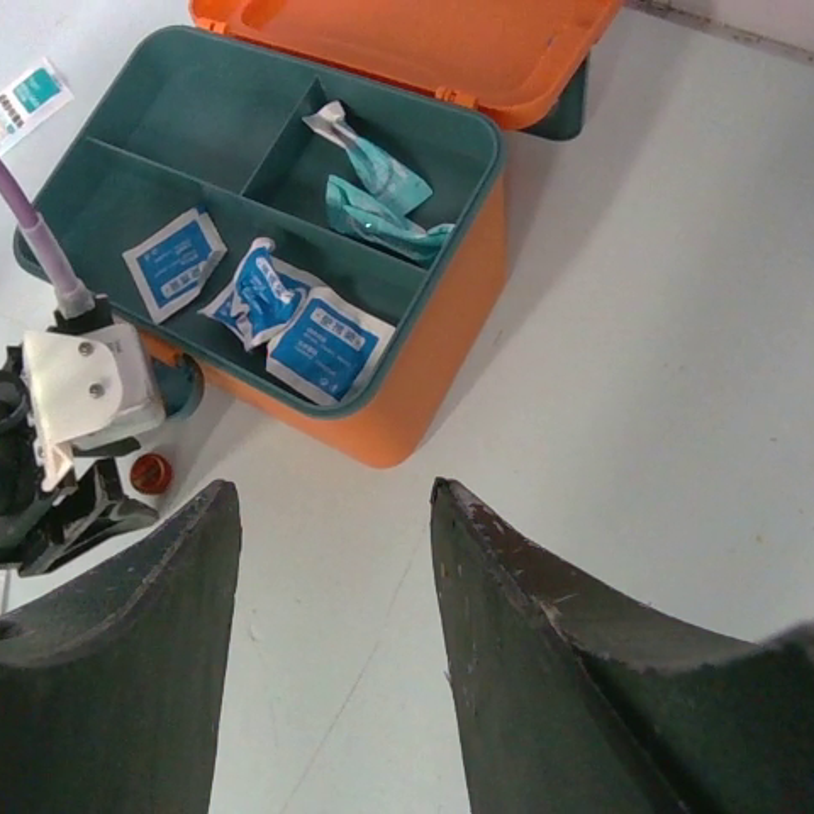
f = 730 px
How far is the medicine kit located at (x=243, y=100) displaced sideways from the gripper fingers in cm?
The lateral move that lines the hand up with the medicine kit located at (x=243, y=100) is 5.0 centimeters to the left.

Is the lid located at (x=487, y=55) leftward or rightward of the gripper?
Measured against the claw, the lid located at (x=487, y=55) lies right.

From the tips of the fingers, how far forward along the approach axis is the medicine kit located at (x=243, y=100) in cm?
Only counting the approach direction, the medicine kit located at (x=243, y=100) is forward of the fingertip plane by 29.6 centimeters.

